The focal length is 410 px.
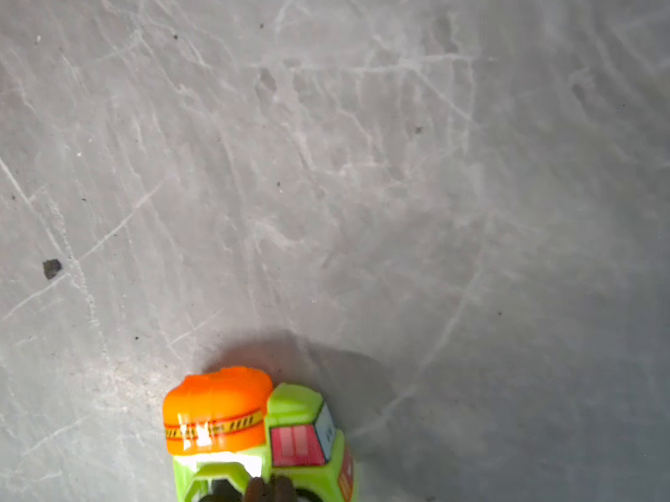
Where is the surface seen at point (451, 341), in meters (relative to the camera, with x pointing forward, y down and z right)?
(0.122, 0.024, 0.031)

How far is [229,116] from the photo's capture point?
0.412 ft

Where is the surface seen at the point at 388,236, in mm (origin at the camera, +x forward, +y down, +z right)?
(123, -4, 14)

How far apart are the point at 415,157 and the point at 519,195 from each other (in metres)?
0.029

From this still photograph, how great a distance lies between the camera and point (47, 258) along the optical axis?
12.9 centimetres

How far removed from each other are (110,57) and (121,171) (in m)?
0.036

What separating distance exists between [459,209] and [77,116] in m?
0.124

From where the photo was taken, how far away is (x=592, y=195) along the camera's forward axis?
0.120 m

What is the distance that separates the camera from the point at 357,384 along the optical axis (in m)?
0.123

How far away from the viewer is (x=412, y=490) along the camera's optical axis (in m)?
0.122

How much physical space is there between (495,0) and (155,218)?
0.114 m

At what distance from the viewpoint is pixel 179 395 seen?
10.3cm

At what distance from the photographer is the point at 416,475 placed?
12.2 cm

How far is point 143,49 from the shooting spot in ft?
0.418

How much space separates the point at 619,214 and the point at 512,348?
0.137ft

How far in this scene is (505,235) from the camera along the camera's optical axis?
12.1 centimetres

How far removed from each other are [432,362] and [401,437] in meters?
0.022

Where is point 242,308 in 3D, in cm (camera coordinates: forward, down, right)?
(12.5, 1.7, -2.9)
